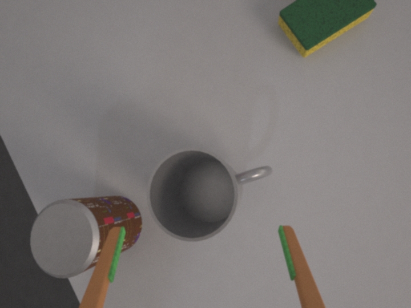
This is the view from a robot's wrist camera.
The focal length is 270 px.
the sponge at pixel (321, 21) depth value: 0.324 metres
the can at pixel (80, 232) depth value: 0.253 metres
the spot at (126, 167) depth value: 0.371 metres
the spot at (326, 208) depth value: 0.322 metres
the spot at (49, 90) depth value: 0.406 metres
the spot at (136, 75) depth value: 0.385 metres
